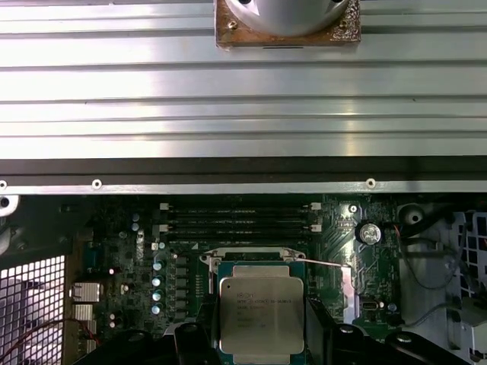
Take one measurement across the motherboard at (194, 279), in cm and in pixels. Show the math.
Real span: about 30.3 cm
Edge pixels: (77, 280), (398, 278)
Span in the image = sqrt((398 - 77)^2 + (280 - 278)^2) = 321 px
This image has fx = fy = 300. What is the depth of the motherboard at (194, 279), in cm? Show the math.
Distance from the camera = focal length * real span / span in the image = 300 * 30.3 / 321 = 28.3 cm
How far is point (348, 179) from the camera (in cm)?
14.9
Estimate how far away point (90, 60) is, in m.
0.338
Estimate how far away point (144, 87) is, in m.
0.334
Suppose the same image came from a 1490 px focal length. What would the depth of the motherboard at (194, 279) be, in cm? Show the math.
Distance from the camera = focal length * real span / span in the image = 1490 * 30.3 / 321 = 140.6 cm
